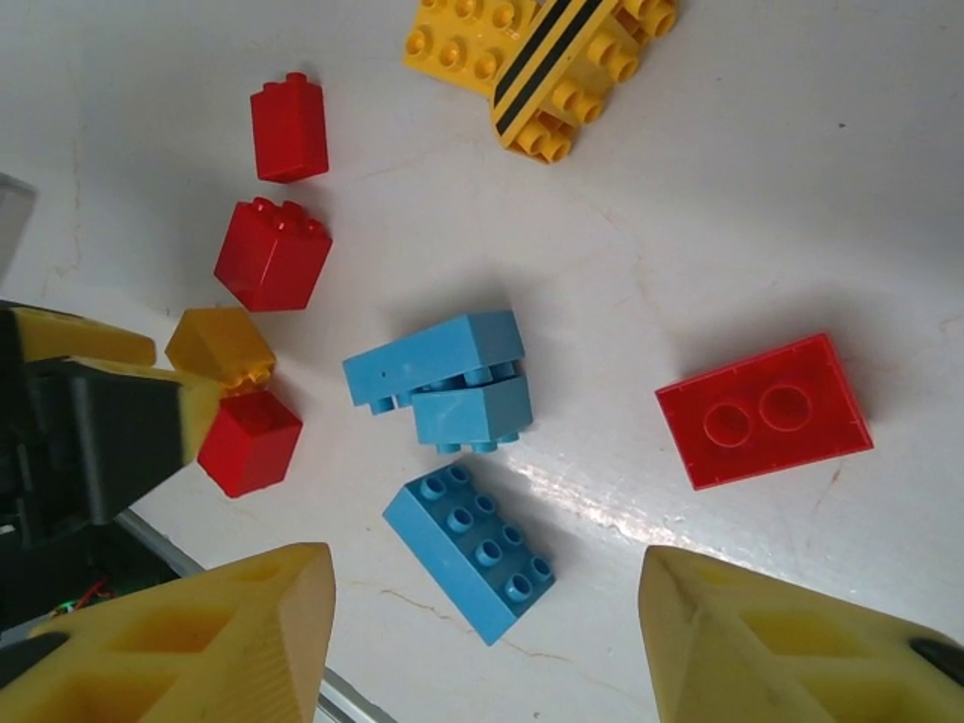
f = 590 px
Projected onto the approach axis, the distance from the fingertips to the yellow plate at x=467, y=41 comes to 0.160 m.
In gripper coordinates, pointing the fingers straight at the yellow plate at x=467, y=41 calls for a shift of 0.007 m to the left and 0.080 m up.
